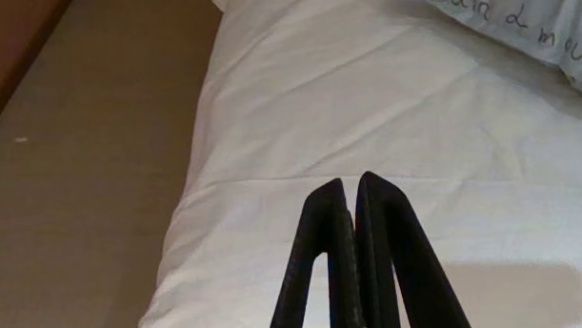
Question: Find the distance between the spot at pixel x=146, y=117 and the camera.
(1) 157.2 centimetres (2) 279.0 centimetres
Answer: (1)

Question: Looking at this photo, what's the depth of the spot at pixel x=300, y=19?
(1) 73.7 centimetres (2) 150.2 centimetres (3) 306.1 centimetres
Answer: (1)

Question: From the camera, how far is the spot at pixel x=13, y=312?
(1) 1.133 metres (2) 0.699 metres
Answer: (1)

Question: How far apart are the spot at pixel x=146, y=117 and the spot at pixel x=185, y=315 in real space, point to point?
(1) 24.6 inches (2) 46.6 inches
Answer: (2)

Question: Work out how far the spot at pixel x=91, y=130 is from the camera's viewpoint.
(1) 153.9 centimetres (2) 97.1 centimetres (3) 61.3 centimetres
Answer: (1)

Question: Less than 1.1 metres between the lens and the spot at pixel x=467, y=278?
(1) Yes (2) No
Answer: (1)

